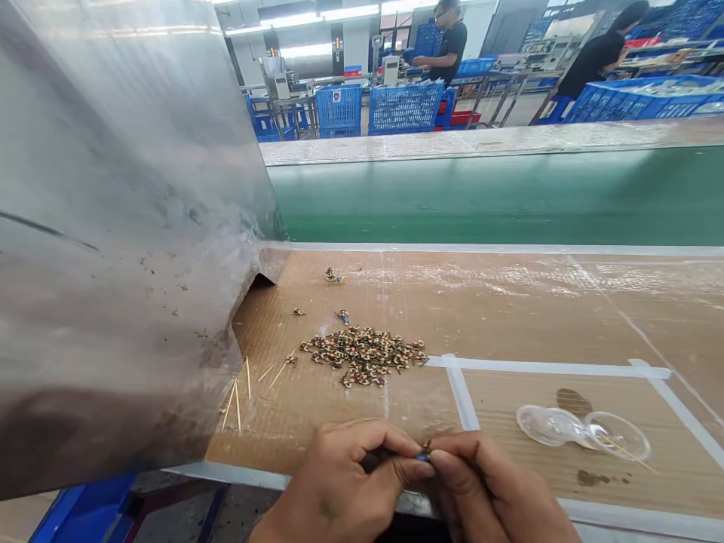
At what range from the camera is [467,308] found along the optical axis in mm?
351

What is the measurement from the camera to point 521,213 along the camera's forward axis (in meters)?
0.570

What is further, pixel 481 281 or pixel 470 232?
pixel 470 232

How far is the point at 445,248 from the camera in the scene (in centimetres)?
45.7

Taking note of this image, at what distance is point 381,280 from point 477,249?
19.6cm

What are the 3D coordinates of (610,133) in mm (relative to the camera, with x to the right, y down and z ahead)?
(730, -547, 876)

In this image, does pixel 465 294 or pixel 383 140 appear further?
pixel 383 140

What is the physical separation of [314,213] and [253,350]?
43.1cm

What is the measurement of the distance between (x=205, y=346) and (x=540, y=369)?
0.351 meters

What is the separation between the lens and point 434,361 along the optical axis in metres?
0.291

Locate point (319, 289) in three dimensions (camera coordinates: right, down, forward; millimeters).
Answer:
(-68, 37, 367)

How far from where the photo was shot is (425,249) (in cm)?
45.4

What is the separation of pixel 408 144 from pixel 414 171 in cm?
27.0

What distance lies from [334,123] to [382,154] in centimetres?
169.8

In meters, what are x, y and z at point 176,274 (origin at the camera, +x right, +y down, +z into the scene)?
(-0.138, 0.003, 0.158)

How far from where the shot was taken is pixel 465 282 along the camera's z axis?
0.391 metres

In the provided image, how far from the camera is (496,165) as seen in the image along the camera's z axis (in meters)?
0.778

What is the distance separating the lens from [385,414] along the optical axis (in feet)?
0.805

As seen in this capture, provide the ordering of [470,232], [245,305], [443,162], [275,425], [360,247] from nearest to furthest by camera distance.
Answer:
[275,425] → [245,305] → [360,247] → [470,232] → [443,162]

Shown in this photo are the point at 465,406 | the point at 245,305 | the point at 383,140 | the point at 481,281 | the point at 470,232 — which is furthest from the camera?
the point at 383,140

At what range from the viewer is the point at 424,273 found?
1.316ft

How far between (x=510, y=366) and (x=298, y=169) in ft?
2.785

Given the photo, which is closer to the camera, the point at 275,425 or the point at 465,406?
the point at 275,425
